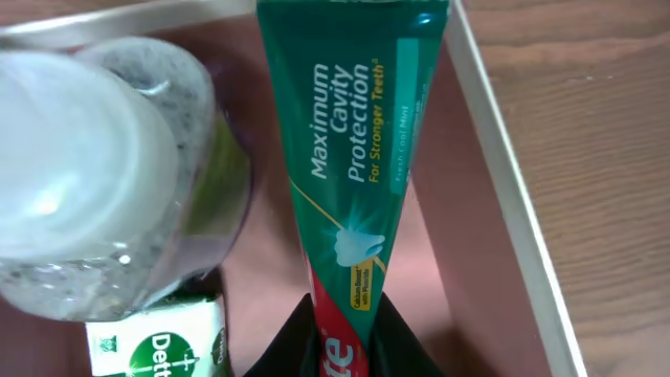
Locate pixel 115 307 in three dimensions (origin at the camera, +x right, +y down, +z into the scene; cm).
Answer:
(-5.7, 3.0, 8.6)

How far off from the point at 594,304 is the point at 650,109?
13.6 centimetres

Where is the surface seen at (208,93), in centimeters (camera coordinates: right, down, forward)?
(-3.8, -2.8, 9.9)

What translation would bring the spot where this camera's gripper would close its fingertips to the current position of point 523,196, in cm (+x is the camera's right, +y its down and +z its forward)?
(6.0, -3.1, 1.2)

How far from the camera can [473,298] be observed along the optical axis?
160 mm

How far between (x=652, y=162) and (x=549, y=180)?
7.5cm

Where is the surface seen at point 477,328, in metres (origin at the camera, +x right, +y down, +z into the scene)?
(0.068, 0.068, 0.165)

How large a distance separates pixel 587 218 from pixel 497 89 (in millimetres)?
98

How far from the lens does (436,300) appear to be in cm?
19.2

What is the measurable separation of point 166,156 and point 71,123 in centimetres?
1.9

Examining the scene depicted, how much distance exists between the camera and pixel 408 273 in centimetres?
19.2

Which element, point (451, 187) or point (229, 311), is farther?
point (229, 311)

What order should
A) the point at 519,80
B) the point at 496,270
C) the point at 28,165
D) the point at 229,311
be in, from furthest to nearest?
the point at 519,80, the point at 229,311, the point at 496,270, the point at 28,165

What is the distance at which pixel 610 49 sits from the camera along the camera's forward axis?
0.747 feet

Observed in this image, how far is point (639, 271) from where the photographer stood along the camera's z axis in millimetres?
208

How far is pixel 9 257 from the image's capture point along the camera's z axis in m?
0.07

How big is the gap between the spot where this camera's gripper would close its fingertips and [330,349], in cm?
2.3

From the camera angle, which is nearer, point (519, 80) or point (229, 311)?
point (229, 311)

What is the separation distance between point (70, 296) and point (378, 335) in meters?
0.07

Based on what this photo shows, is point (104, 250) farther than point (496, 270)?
No

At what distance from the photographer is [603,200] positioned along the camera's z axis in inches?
8.36

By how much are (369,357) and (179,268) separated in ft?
0.22

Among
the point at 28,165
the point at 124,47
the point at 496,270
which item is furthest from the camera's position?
the point at 496,270

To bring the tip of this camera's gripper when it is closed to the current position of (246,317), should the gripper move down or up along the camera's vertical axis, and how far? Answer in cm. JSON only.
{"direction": "down", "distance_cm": 3.5}

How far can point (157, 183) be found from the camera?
0.07m

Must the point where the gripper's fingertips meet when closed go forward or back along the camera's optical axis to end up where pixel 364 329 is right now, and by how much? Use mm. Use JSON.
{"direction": "back", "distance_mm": 25}

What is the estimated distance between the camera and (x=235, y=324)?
7.06 inches
